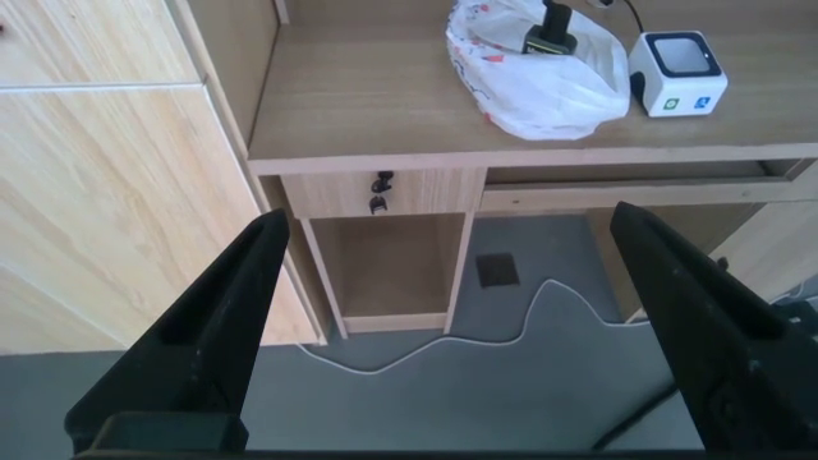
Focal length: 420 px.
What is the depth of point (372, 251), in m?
1.12
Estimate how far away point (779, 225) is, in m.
0.77
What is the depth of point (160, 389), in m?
0.07
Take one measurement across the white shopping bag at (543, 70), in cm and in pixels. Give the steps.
Real span ≈ 24.7 cm
Opposite edges: (456, 70), (628, 70)
Span in the image = 628 − 456 = 172 px
